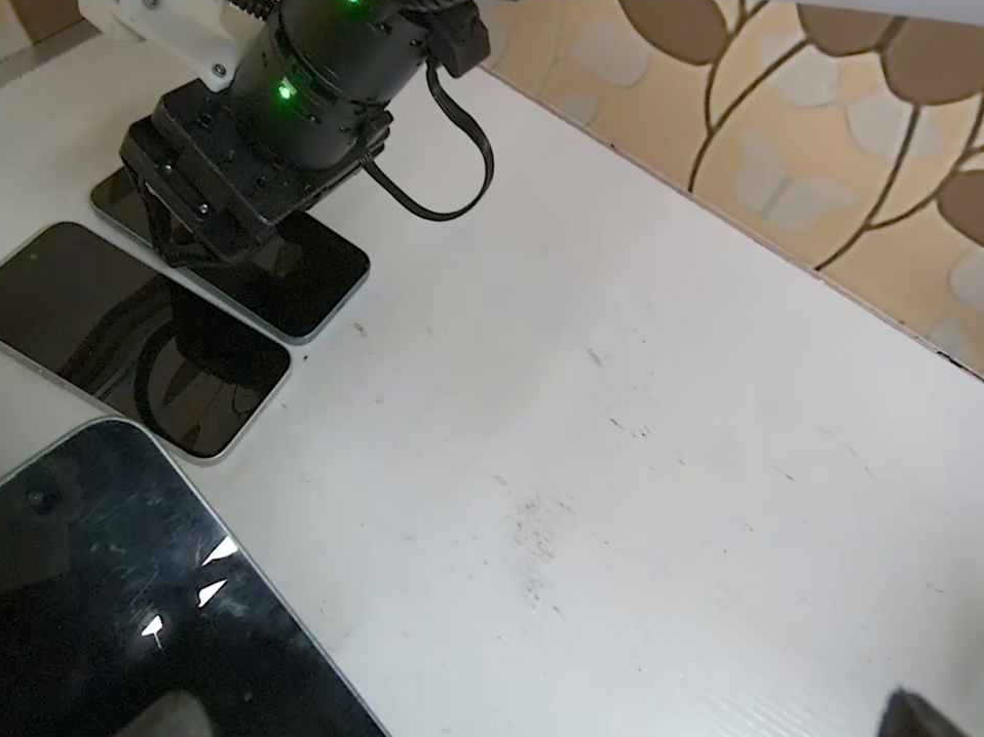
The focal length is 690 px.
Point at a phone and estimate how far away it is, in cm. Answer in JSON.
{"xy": [127, 336], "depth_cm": 34.8}
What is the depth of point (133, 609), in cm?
17.5
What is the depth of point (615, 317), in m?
0.451
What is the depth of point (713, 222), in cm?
52.2
